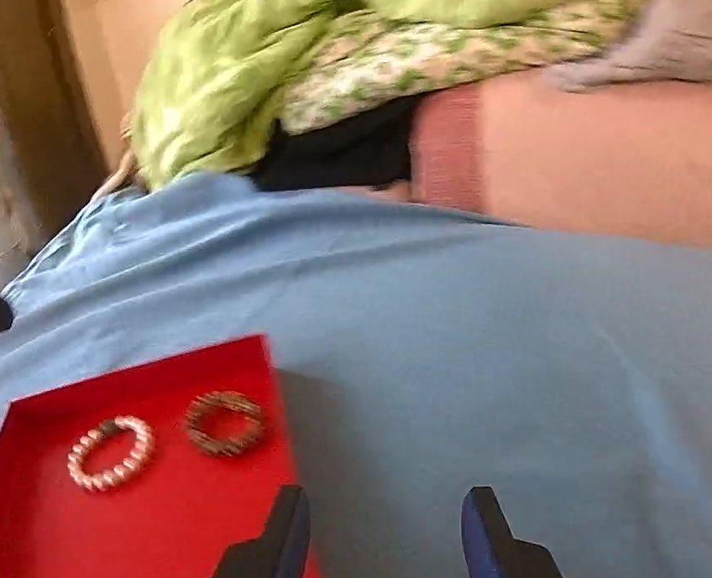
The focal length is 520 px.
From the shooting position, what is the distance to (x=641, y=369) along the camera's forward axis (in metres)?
0.33

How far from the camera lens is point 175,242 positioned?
606mm

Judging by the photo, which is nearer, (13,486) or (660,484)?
(660,484)

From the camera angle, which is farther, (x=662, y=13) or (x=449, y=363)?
(x=662, y=13)

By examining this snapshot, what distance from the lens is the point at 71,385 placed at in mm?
368

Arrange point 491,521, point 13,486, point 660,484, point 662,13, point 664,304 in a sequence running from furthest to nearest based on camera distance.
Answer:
point 662,13 > point 664,304 > point 13,486 > point 660,484 > point 491,521

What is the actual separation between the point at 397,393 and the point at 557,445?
119 mm

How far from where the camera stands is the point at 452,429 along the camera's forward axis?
320 millimetres

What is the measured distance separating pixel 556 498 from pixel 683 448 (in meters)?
0.10

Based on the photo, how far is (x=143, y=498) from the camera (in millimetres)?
298

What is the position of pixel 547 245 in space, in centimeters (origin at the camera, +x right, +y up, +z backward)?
(20.3, 5.1, -52.1)

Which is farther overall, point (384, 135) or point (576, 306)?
point (384, 135)

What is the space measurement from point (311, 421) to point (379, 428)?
4.9cm

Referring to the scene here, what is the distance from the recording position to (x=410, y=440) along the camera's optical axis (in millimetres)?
318

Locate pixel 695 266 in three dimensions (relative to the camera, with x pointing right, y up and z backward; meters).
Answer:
(0.345, 0.035, -0.446)

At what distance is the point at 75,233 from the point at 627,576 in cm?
85.2

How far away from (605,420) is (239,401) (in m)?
0.26

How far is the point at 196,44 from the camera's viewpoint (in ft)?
2.34

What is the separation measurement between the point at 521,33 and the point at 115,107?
1030 mm

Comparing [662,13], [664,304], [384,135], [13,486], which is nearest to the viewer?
[13,486]

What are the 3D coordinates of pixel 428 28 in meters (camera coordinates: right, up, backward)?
(0.087, 0.339, -0.598)

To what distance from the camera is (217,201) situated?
700mm

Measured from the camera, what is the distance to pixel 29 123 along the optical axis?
0.97m
